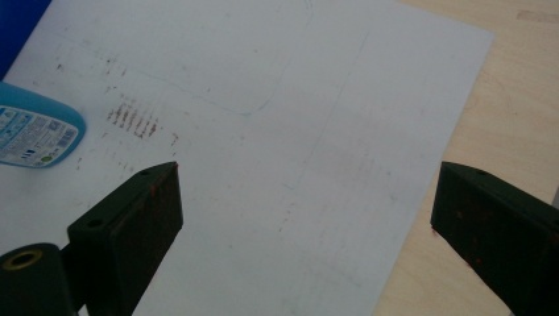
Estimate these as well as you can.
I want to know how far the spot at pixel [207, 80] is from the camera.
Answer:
Around 37.1 centimetres
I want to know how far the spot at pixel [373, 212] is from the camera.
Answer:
Around 30.4 centimetres
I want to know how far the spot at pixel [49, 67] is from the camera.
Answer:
Around 42.1 centimetres
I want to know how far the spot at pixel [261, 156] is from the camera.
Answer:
Around 33.8 centimetres
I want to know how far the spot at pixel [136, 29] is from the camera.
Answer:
Around 40.9 centimetres
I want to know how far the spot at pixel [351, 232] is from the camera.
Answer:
Around 30.3 centimetres
